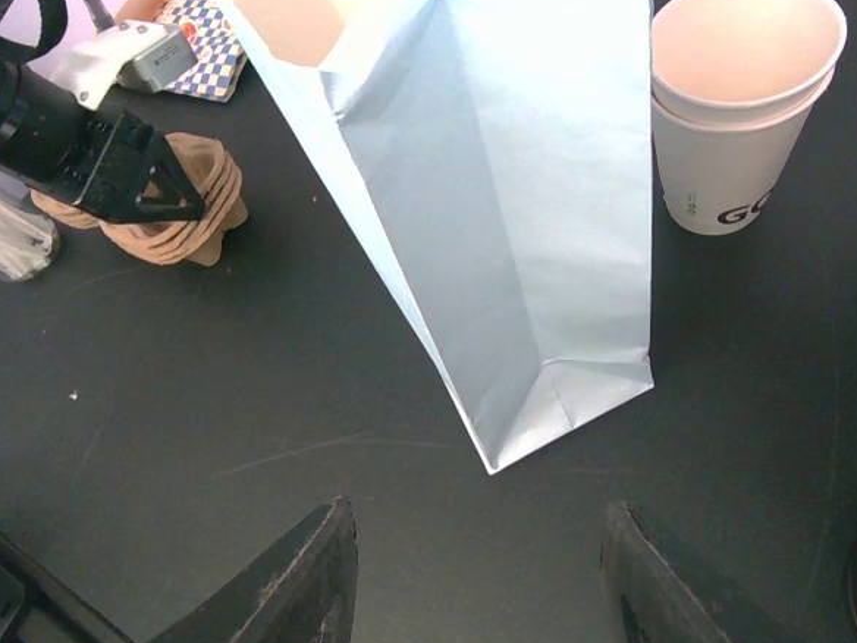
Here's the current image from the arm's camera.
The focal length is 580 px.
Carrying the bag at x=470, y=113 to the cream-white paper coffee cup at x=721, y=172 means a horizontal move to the right in the frame.
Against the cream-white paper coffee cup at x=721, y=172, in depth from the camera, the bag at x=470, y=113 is closer.
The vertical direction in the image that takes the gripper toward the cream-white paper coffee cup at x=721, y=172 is up.
